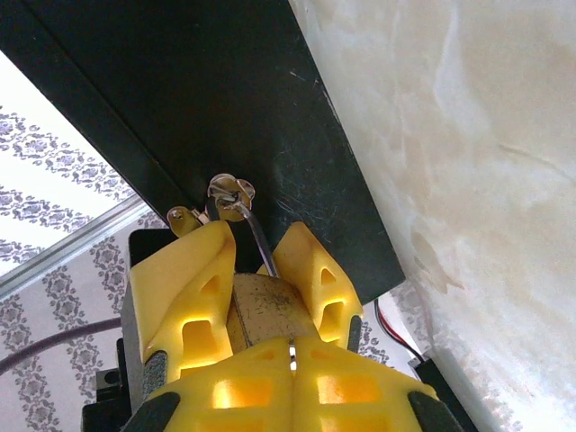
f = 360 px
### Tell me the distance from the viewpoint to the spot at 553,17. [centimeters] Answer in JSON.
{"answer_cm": 3.8}

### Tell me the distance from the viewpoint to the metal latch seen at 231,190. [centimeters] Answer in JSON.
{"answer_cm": 15.2}

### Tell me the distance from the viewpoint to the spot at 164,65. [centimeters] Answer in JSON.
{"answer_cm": 12.2}

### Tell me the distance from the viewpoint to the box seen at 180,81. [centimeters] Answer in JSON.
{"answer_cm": 12.6}

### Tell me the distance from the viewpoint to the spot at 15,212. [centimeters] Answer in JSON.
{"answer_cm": 66.2}

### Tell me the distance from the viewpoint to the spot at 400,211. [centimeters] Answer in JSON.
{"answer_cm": 14.2}

